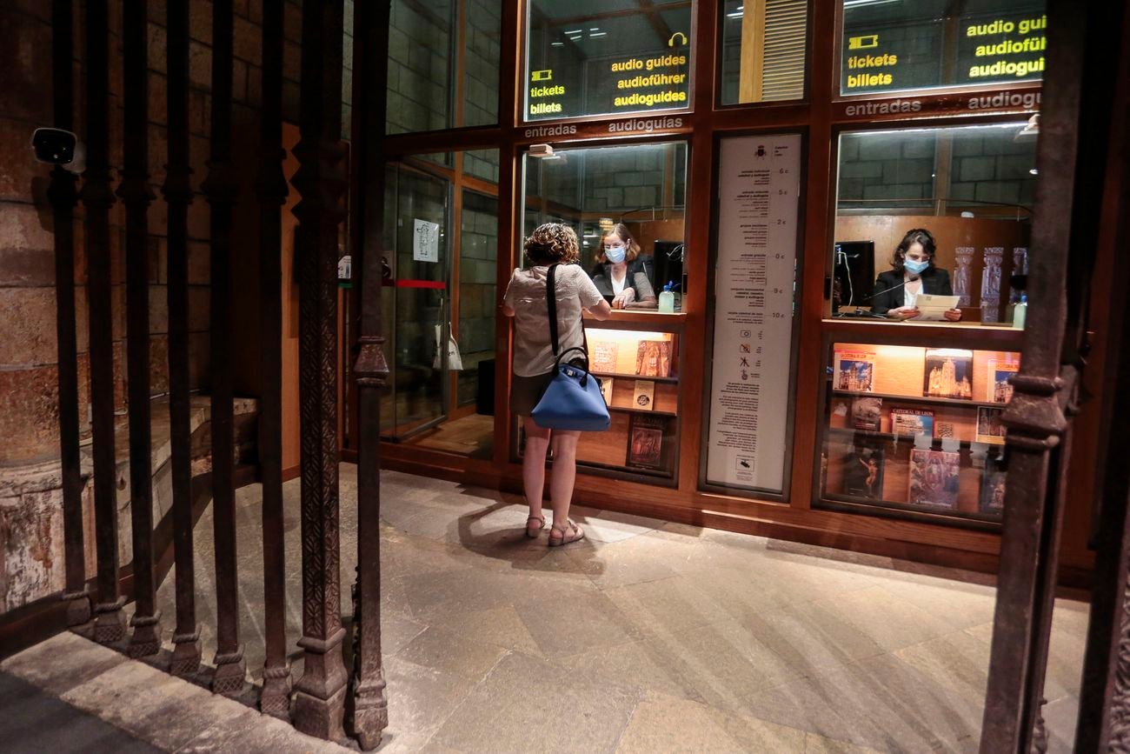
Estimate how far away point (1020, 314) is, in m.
3.796
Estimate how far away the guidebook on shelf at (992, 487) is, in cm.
389.5
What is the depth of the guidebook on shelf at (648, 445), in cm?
468.4
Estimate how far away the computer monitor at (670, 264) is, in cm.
470.7
